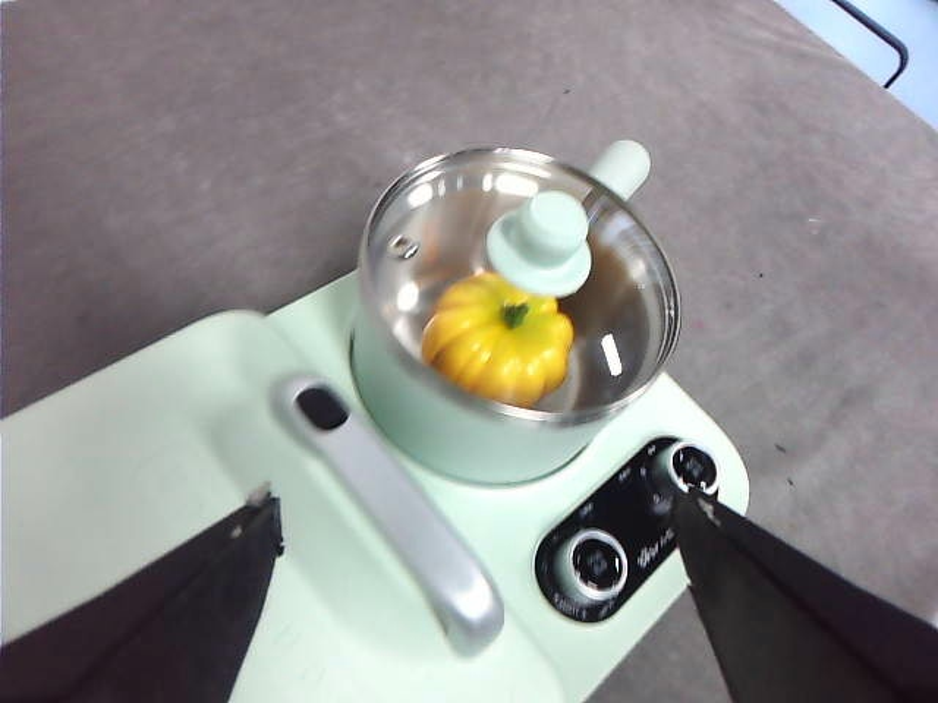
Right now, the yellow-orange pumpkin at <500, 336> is 0.206 m from the gripper tips.
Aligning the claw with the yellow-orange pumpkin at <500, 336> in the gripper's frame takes 0.009 m to the right and 0.036 m down.
